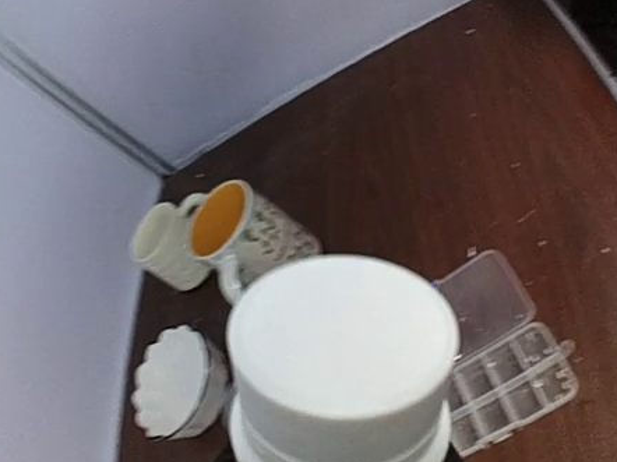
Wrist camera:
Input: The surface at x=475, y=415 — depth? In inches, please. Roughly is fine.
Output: 13
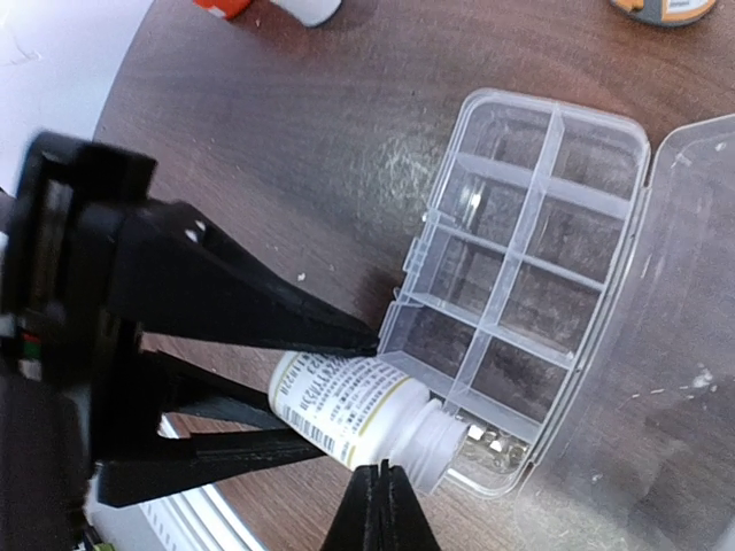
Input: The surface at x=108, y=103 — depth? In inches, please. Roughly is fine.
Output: 17
